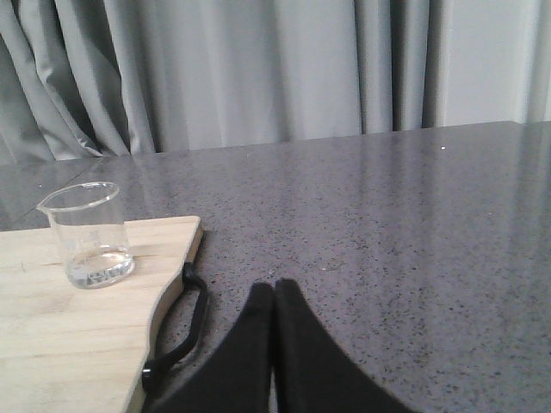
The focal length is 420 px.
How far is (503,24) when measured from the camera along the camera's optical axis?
0.63 m

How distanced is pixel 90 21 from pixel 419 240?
563 mm

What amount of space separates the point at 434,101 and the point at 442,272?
0.46 metres

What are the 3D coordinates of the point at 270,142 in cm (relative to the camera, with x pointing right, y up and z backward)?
(-1.3, 9.2, -70.2)

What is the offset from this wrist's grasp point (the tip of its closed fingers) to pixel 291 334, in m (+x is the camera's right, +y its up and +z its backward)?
(0.002, 0.004, 0.031)

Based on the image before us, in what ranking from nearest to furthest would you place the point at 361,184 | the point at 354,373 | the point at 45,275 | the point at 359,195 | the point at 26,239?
the point at 354,373, the point at 45,275, the point at 26,239, the point at 359,195, the point at 361,184

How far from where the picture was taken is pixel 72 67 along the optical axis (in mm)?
641

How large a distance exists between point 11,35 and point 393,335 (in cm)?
65.9

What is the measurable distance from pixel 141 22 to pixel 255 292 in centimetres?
65.6

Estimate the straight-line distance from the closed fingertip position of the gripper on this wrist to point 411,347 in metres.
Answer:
0.15

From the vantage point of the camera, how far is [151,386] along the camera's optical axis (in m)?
0.21

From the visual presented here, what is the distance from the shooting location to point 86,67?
632 millimetres

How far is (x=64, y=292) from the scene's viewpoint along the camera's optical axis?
285 millimetres

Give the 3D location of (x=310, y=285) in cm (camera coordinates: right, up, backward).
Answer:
(2.2, -6.2, -29.9)

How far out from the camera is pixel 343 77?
2.165ft

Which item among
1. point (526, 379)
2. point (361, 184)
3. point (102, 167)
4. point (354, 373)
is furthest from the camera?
point (102, 167)

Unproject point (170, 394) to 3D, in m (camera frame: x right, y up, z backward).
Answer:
(-0.056, -0.102, -0.219)

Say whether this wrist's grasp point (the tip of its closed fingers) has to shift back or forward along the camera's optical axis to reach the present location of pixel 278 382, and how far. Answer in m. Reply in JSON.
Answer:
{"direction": "back", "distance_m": 0.027}

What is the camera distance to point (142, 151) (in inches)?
27.37

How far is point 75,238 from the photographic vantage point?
273mm

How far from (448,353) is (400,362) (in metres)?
0.03

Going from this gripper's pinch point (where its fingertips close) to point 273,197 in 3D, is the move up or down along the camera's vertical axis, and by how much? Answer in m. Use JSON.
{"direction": "up", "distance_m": 0.032}

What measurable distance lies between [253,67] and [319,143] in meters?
0.16

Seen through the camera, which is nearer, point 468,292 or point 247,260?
point 468,292

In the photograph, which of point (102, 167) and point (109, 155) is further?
point (109, 155)

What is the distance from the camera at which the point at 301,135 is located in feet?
2.32

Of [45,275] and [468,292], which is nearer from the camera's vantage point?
[468,292]
